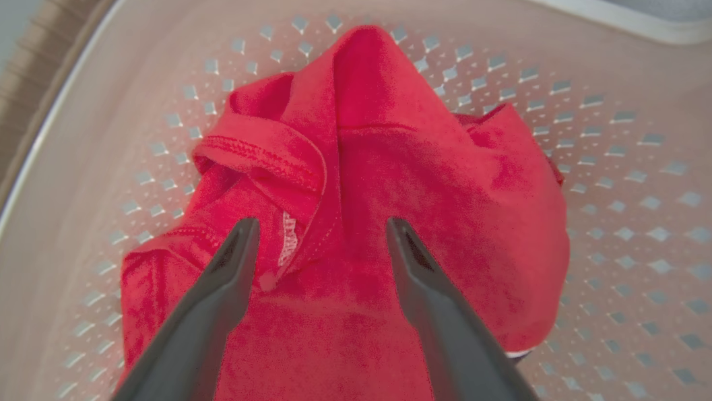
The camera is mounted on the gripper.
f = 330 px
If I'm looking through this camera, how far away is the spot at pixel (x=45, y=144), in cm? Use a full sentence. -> Looking through the camera, the spot at pixel (x=45, y=144) is about 9.1 cm away.
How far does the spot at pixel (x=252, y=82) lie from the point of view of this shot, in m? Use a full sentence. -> The distance between the lens and the spot at pixel (x=252, y=82) is 0.148 m.
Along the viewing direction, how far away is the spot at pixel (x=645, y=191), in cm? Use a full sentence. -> The distance between the lens and the spot at pixel (x=645, y=191) is 12.7 cm.
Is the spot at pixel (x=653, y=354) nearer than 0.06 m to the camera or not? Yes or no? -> no
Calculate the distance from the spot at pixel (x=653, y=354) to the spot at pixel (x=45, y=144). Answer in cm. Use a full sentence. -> The straight-line distance between the spot at pixel (x=653, y=354) and the spot at pixel (x=45, y=144) is 21.8 cm.
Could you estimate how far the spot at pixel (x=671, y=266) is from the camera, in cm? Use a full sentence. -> The spot at pixel (x=671, y=266) sits 12.1 cm from the camera.
